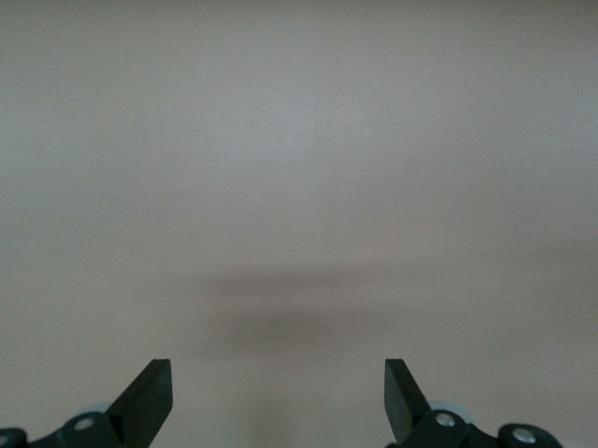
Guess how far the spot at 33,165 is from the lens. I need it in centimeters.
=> 60 centimeters.
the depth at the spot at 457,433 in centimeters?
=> 10 centimeters.
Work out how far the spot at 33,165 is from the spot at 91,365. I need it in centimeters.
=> 36 centimeters.
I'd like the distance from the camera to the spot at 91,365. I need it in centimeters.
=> 64 centimeters.
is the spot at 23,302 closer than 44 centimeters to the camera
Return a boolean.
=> False
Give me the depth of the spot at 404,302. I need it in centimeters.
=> 63 centimeters.
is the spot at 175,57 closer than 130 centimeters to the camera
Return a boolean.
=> True
